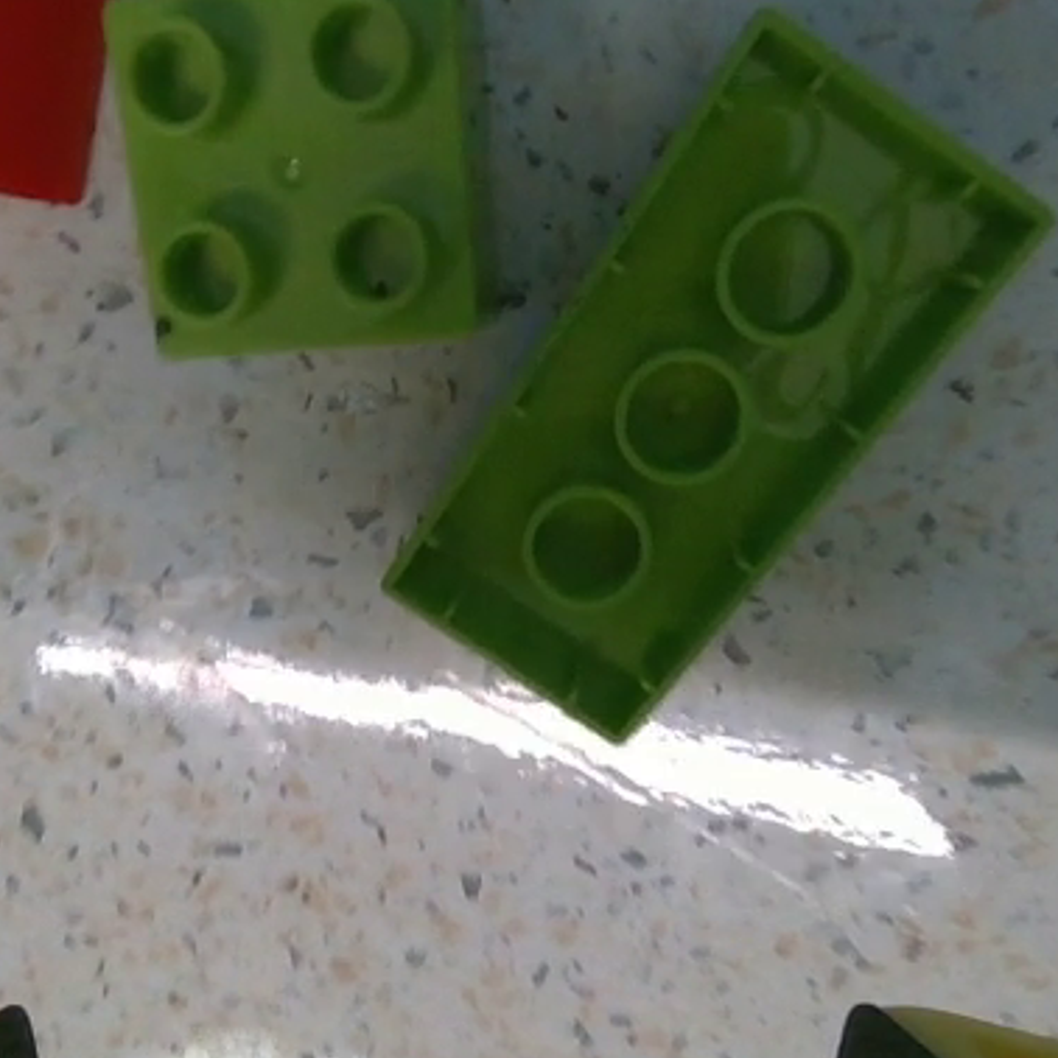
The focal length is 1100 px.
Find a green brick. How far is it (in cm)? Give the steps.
Pixel: (818, 242)
Edges: (528, 682), (910, 109)
Size in pixels = sqrt((910 - 528)^2 + (682 - 109)^2) = 689 px
Physical size: about 6.3 cm
Depth = focal length * physical size / size in pixels = 1100 * 6.3 / 689 = 10.1 cm
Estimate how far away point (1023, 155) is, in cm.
10.4
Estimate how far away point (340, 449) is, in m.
0.126
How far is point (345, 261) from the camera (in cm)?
9.7
